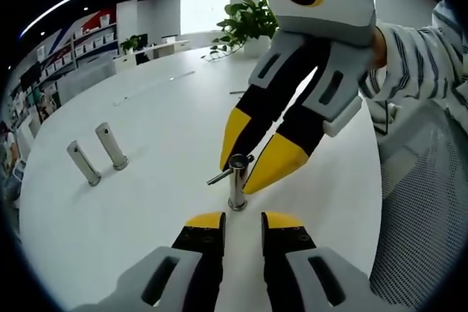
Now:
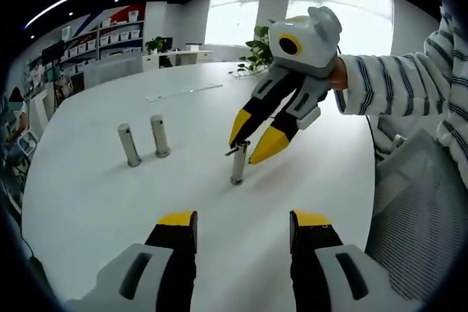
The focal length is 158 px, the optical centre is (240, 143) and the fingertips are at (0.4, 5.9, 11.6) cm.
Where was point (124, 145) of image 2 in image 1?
[78, 165]
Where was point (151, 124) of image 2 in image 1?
[97, 135]
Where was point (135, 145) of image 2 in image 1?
[89, 162]
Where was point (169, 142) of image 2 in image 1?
[124, 150]
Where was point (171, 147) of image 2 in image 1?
[128, 156]
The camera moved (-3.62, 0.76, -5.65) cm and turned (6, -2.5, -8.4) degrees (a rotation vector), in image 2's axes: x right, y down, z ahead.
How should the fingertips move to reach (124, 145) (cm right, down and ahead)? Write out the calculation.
Match in image 1: (78, 165)
Lens distortion: too large to triangulate
Depth ~ 17.9 cm
Right of the camera ~ -16.5 cm
Down from the camera ~ 0.2 cm
Offset = (right, down, depth) - fingertips = (-16.5, 0.2, 17.9) - (0.4, 5.9, 11.6) = (-16.9, -5.7, 6.3) cm
Between the fingers? no
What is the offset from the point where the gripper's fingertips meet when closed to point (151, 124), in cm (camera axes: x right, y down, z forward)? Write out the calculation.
Match in image 1: (97, 135)
Lens distortion: too large to triangulate
Depth ~ 19.6 cm
Right of the camera ~ -12.6 cm
Down from the camera ~ -2.7 cm
Offset = (right, down, depth) - fingertips = (-12.6, -2.7, 19.6) - (0.4, 5.9, 11.6) = (-13.0, -8.6, 8.0) cm
Between the fingers? no
